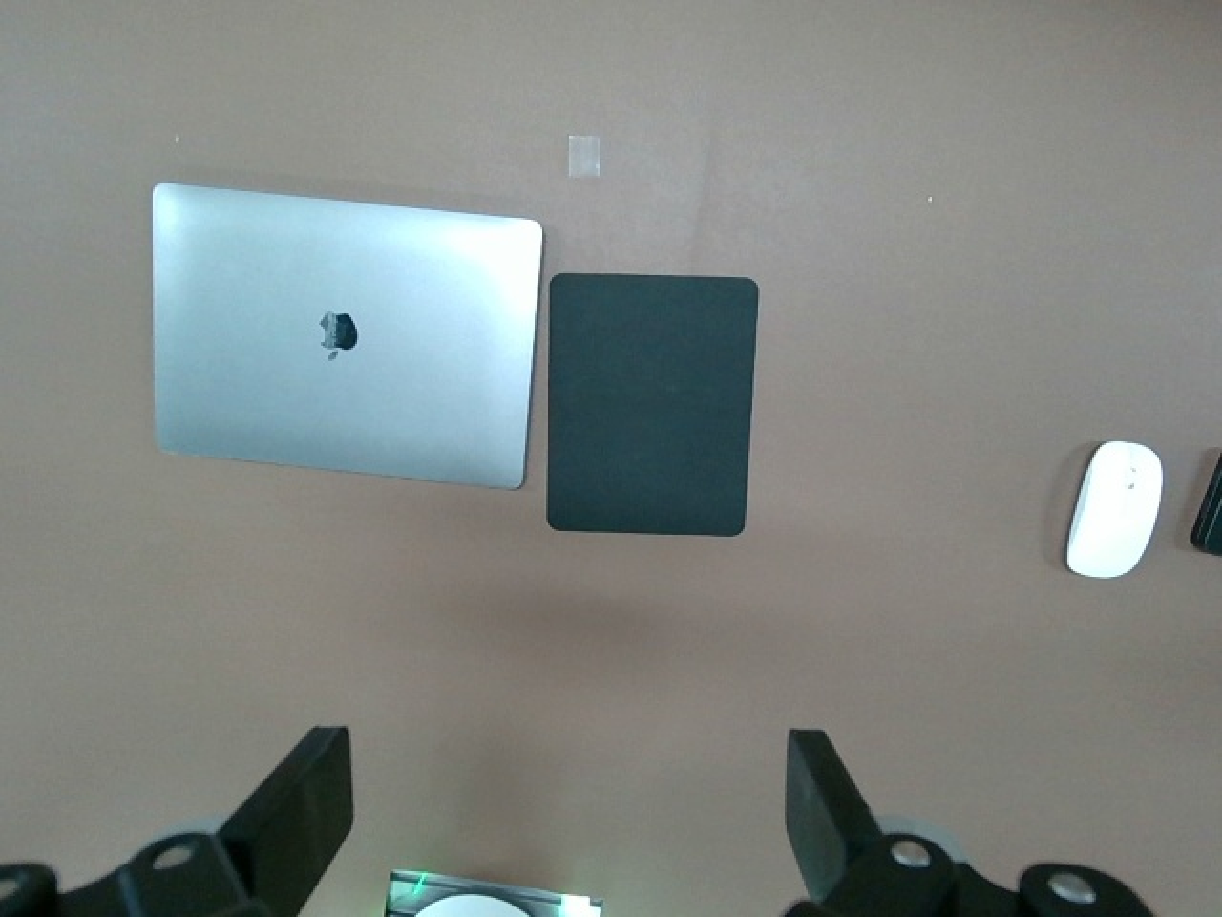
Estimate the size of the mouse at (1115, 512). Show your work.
Physical size ~ 11.2 cm
Opposite edges: (1098, 578), (1135, 443)
Size in pixels = sqrt((1135 - 1098)**2 + (578 - 443)**2) = 140 px
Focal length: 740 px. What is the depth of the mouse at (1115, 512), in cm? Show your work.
Distance from the camera = focal length * physical size / size in pixels = 740 * 11.2 / 140 = 59.2 cm
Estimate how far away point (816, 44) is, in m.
0.54
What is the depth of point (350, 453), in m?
0.60
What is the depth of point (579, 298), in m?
0.58
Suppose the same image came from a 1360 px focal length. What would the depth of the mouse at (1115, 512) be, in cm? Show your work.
Distance from the camera = focal length * physical size / size in pixels = 1360 * 11.2 / 140 = 108.8 cm
